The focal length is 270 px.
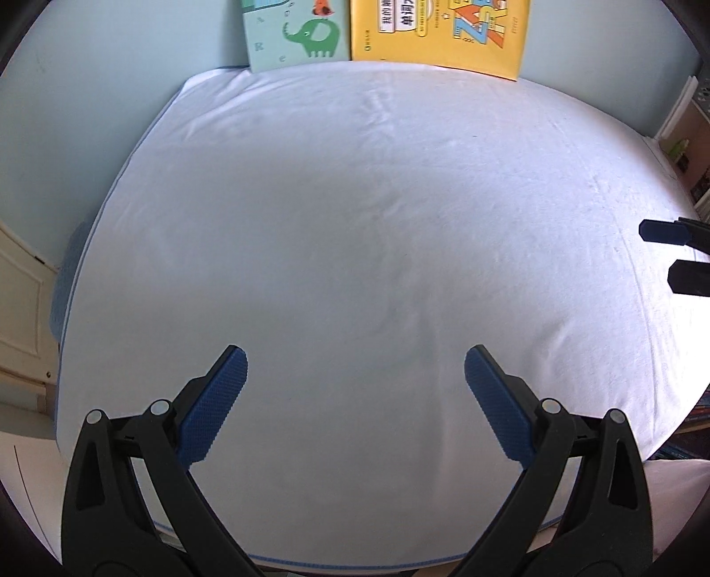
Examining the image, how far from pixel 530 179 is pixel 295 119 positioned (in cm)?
27.7

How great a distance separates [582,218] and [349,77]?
0.362 metres

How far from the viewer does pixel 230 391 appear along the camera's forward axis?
91 millimetres

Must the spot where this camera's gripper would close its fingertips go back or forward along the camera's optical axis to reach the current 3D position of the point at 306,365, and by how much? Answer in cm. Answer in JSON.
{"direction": "forward", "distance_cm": 4.1}

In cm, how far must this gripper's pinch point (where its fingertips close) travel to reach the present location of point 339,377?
4.8

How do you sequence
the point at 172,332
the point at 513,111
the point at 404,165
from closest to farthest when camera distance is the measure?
the point at 172,332 < the point at 404,165 < the point at 513,111

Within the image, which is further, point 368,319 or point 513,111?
point 513,111

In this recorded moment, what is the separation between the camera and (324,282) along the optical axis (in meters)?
0.197

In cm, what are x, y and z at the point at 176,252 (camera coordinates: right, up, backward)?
(-16.5, 2.5, -21.1)

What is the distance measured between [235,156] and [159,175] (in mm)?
115

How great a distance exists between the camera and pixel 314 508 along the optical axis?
0.416 ft

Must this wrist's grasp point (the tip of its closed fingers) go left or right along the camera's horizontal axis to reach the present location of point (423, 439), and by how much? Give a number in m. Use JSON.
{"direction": "right", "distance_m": 0.042}

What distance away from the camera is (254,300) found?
0.191 metres

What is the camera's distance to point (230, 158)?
0.850 feet

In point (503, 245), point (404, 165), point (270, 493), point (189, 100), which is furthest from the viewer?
point (189, 100)

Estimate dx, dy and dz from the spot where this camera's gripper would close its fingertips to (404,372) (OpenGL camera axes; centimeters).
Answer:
(3.0, -2.5, -3.8)

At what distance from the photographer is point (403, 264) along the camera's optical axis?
201 mm

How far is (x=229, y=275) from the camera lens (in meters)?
0.201

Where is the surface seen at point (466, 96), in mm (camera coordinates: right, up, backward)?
(154, 260, -306)

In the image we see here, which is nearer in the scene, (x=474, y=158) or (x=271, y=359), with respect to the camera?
(x=271, y=359)

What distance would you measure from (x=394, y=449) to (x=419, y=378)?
5.0 centimetres

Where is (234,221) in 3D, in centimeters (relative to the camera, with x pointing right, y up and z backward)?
(-10.9, 5.1, -22.2)

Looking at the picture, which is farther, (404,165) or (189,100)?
(189,100)

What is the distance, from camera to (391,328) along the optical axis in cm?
18.1

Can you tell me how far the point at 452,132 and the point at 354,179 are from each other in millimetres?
139

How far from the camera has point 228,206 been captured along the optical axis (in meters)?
0.230

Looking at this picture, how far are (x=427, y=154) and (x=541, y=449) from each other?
0.867 feet
